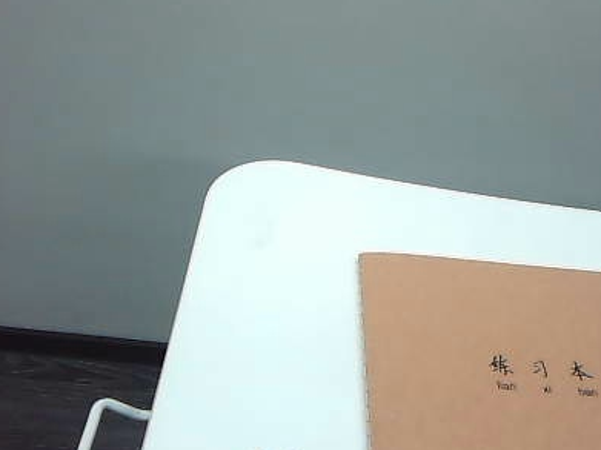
Now determine: pixel (448,109) or the white worktop seen at (266,294), which is farther from the camera?
Pixel (448,109).
Estimate the distance that separates the white worktop seen at (266,294) and the tan notebook seen at (544,424). In cm, please.
15.9 cm.
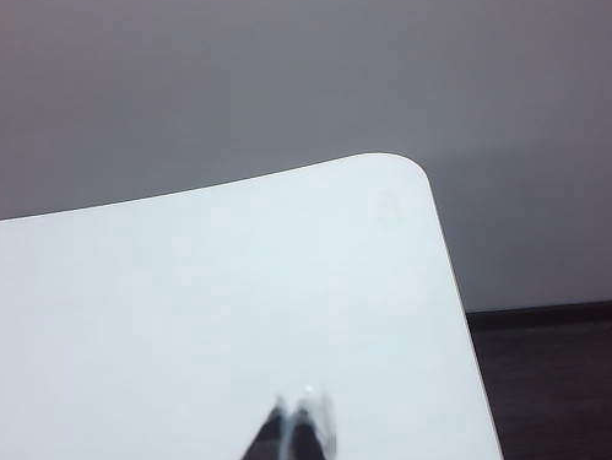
Now determine: the table seen at (183,282) or pixel (229,124), which is farther from the camera?
Pixel (229,124).
Estimate the distance that separates pixel (229,124) and the table seen at (183,282). In cm, please.
46.4 cm.
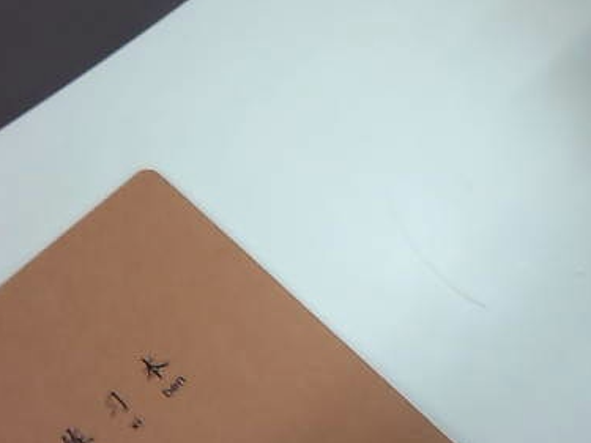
Now determine: pixel (538,426) or pixel (412,139), which is farther from the camera?
Pixel (412,139).
Estimate the distance that separates pixel (325,352) and pixel (412,139). In cm, please.
12.3 cm.
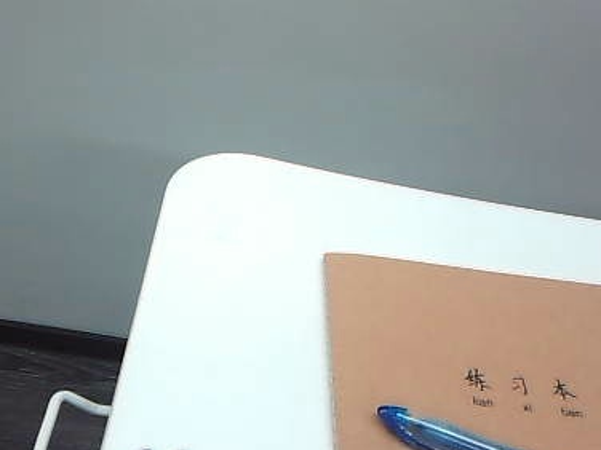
Now determine: the notebook seen at (473,350) or pixel (107,77), which is farther from the camera?
Pixel (107,77).
Estimate the distance that separates pixel (304,238) and the notebook seen at (473,350). In cm, please.
11.2 cm.
